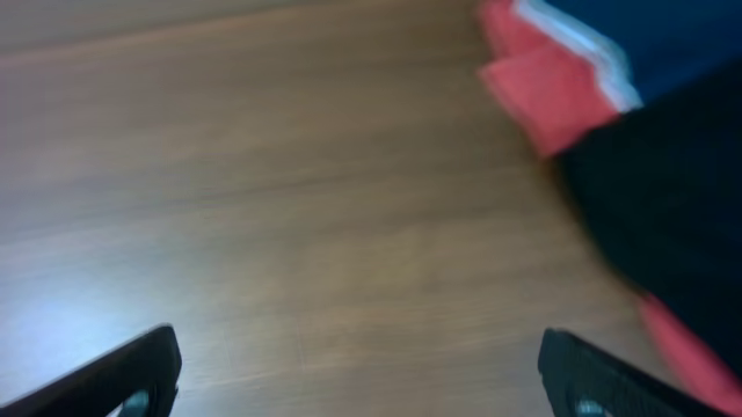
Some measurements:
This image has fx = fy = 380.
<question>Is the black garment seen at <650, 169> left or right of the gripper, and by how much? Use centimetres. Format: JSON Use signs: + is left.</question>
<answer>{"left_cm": -22.9}</answer>
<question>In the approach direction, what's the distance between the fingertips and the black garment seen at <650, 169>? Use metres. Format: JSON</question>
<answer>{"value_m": 0.218}</answer>
